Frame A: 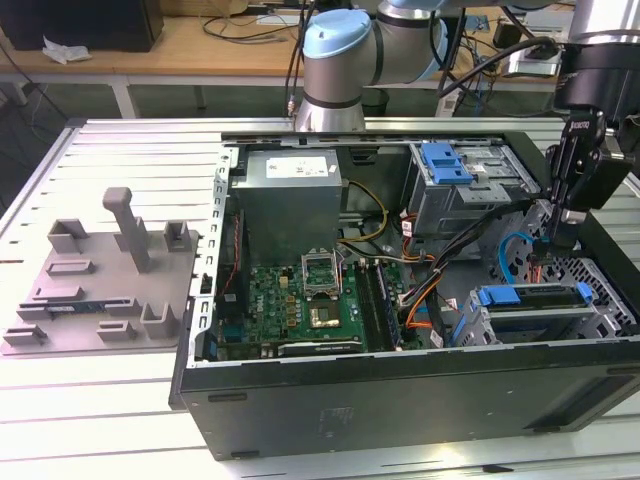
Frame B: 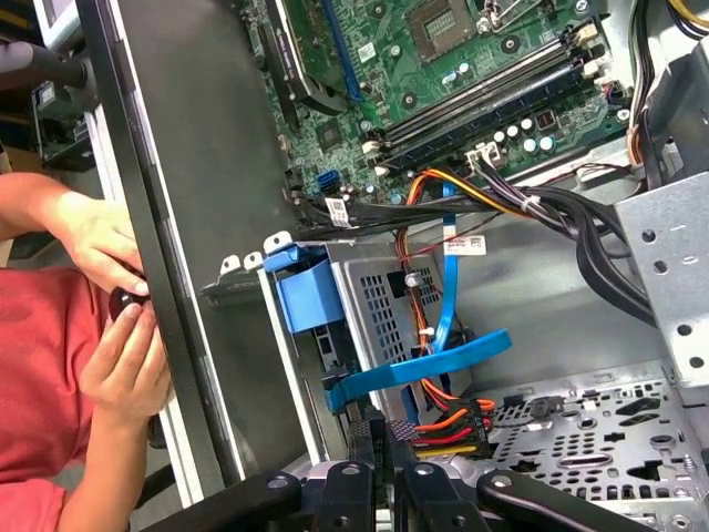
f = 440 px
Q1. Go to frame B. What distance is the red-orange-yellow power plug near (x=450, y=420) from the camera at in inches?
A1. 7.2 inches

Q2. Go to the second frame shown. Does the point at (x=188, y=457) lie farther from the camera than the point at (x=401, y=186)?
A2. yes

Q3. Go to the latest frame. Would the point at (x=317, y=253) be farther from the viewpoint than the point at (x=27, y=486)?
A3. no

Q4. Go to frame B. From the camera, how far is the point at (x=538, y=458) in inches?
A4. 8.4 inches

